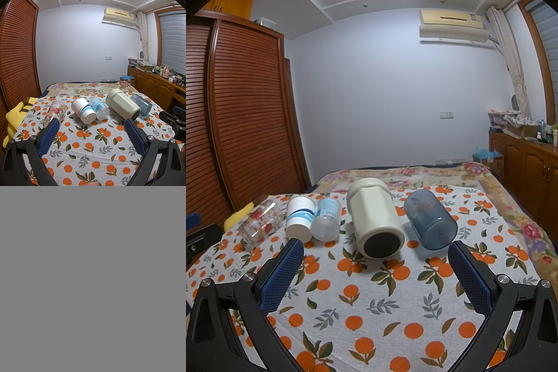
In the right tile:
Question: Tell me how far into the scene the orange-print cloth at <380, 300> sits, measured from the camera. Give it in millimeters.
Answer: Depth: 189 millimeters.

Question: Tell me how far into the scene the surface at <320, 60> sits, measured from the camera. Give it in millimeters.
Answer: Depth: 1888 millimeters.

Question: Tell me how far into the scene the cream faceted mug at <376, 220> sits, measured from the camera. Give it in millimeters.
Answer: Depth: 241 millimeters.

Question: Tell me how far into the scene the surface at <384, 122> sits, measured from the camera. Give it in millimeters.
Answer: Depth: 2123 millimeters.

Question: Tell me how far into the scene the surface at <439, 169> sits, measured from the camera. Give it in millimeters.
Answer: Depth: 1367 millimeters.

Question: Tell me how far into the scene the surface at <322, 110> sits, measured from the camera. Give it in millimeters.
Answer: Depth: 2180 millimeters.

